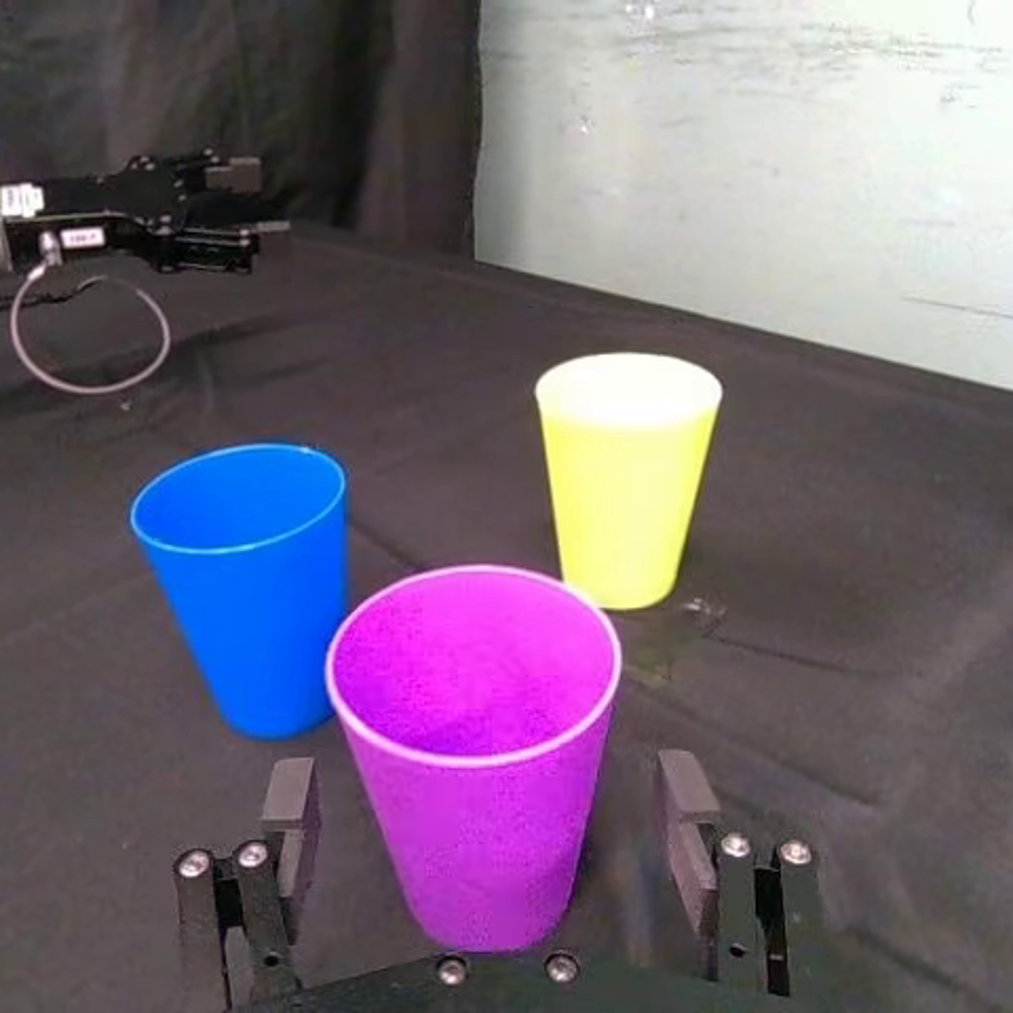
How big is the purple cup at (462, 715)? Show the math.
Physical size ≈ 9.1 cm
Edge pixels: (418, 923), (495, 566)
Size in pixels = √((495 − 418)² + (923 − 566)²) = 365 px
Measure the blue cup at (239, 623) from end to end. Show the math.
Physical size ≈ 9.3 cm
Edge pixels: (239, 446), (239, 731)
Size in pixels = 731 − 446 = 285 px
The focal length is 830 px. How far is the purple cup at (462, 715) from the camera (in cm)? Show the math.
Distance = focal length × physical size ÷ size in pixels = 830 × 9.1 ÷ 365 = 20.7 cm
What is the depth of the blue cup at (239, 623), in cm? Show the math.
Distance = focal length × physical size ÷ size in pixels = 830 × 9.3 ÷ 285 = 27.1 cm
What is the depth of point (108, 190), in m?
0.46
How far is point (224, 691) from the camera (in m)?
0.26
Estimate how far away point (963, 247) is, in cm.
66.9
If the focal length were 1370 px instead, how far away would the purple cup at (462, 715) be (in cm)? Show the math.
Distance = focal length × physical size ÷ size in pixels = 1370 × 9.1 ÷ 365 = 34.2 cm
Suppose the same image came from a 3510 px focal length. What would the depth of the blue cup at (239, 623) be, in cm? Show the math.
Distance = focal length × physical size ÷ size in pixels = 3510 × 9.3 ÷ 285 = 114.5 cm
